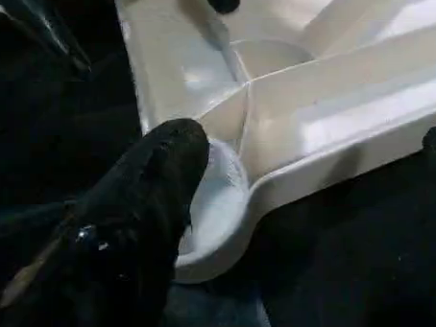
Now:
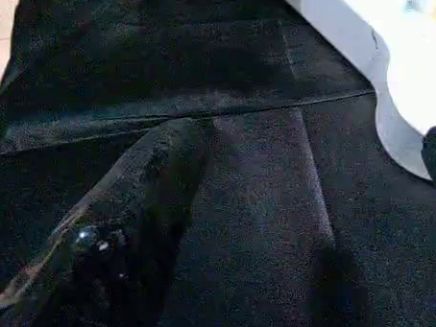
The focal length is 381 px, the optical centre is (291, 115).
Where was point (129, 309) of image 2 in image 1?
on the gripper
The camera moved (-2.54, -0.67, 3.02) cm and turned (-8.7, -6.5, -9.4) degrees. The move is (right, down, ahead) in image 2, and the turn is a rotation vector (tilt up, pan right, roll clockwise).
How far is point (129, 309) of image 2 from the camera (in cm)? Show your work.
In image 1: it moves with the camera, so can't triangulate
Depth ≈ 6.9 cm
